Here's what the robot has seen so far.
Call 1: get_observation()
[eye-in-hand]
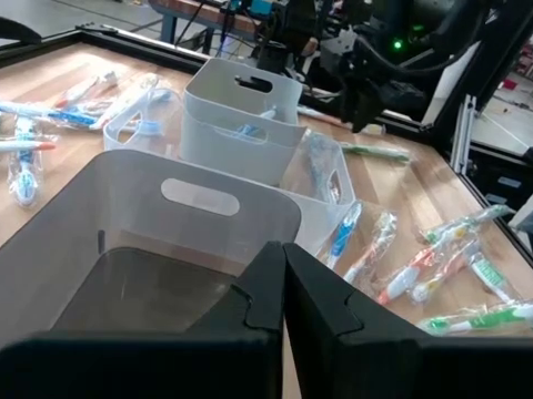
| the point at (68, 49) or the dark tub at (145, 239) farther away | point at (68, 49) |
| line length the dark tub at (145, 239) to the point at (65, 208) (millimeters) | 99 |
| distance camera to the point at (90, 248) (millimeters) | 265 |
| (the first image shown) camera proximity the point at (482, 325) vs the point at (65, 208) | point at (65, 208) |
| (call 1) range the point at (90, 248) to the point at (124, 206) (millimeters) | 41 |
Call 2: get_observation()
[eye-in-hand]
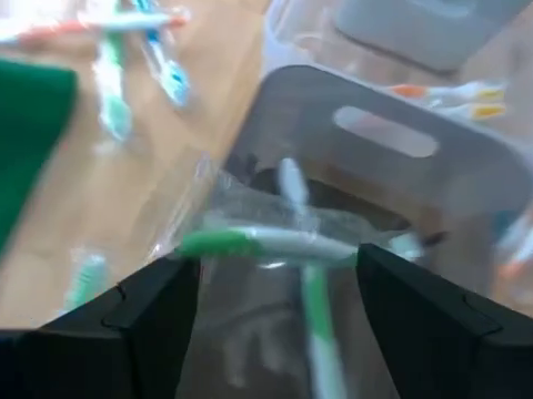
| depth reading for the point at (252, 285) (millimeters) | 204 |
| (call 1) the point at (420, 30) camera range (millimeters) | 434 |
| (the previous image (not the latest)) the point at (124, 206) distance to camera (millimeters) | 282 |
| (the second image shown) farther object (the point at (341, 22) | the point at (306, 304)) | point at (341, 22) |
